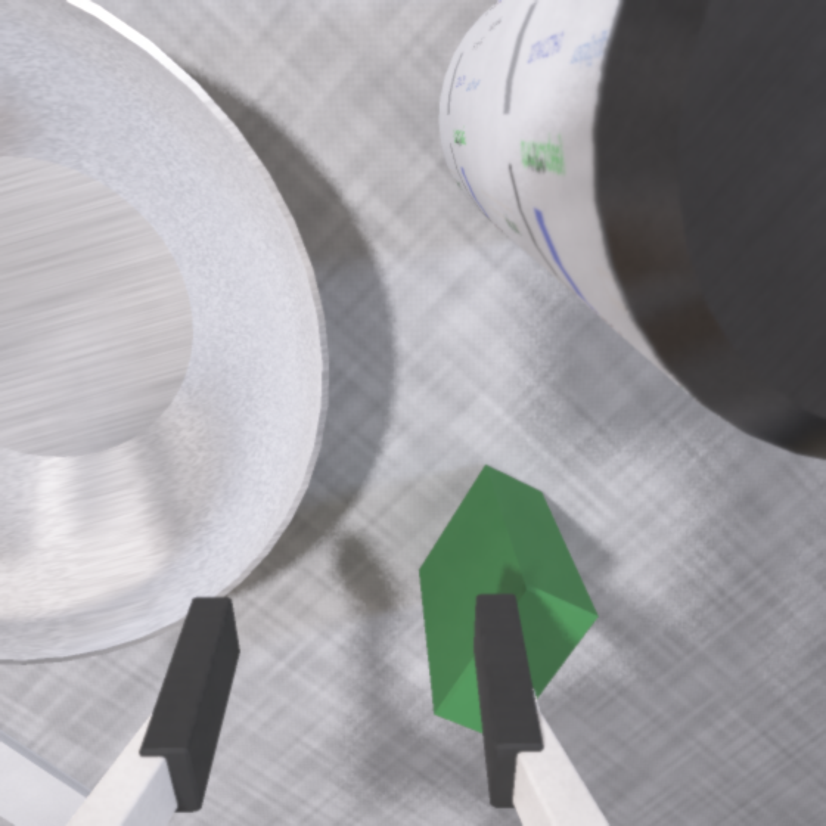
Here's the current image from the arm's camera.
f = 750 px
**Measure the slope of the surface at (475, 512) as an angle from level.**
About 90°.

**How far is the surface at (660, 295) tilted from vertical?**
About 45°.

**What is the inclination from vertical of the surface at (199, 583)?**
About 23°.

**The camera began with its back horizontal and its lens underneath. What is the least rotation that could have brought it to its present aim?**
About 22°.

